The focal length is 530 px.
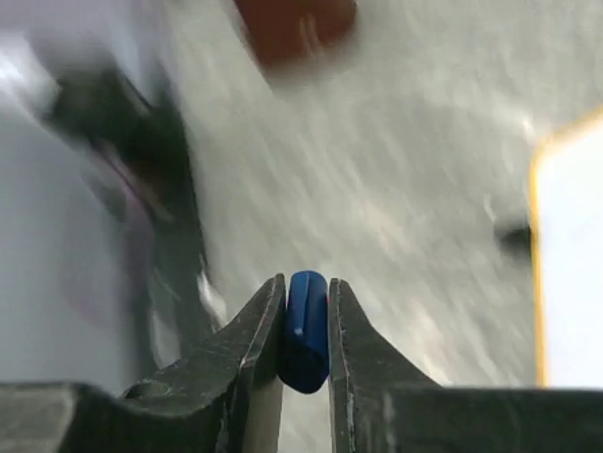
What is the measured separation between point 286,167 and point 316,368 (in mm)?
376

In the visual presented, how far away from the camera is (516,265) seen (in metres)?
0.35

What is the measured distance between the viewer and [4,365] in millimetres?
609

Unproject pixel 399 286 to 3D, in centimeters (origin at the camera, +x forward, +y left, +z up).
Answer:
(39.2, -7.2, -4.5)

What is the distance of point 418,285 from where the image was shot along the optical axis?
38.4cm

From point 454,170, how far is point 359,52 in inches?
6.21

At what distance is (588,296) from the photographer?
0.28 meters

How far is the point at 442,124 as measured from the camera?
415mm

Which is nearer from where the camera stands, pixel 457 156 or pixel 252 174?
pixel 457 156

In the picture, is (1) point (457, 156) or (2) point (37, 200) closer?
(1) point (457, 156)

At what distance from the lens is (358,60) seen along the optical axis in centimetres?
48.1

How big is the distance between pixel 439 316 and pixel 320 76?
10.01 inches

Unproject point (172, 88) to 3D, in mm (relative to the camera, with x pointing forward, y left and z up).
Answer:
(612, 146, 156)

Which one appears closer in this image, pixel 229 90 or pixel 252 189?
pixel 252 189

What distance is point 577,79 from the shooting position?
0.37 metres

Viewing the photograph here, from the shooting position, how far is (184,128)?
1.905 feet

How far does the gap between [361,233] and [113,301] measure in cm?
27.5
